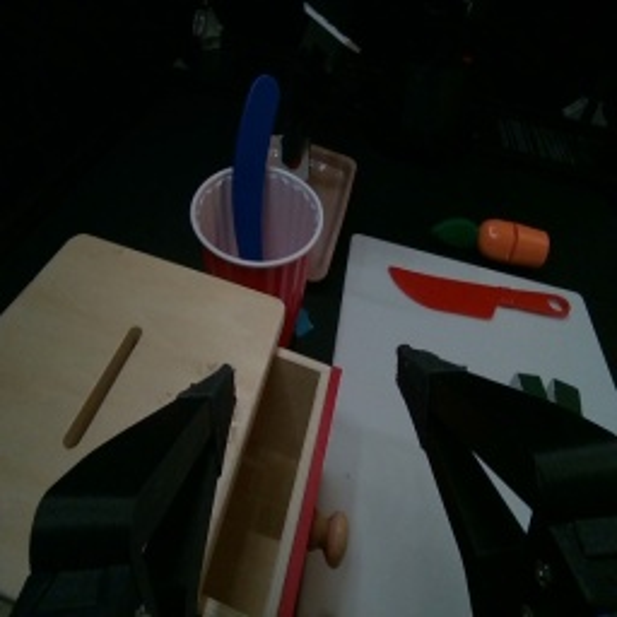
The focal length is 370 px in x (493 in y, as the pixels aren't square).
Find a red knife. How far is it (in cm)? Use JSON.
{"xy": [471, 300], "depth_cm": 38.5}
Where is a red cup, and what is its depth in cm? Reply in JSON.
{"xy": [292, 220], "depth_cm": 30.7}
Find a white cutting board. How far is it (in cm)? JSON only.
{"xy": [403, 557], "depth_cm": 24.7}
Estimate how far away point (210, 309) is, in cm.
21.4
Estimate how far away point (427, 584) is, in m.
0.239
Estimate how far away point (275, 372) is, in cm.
22.1
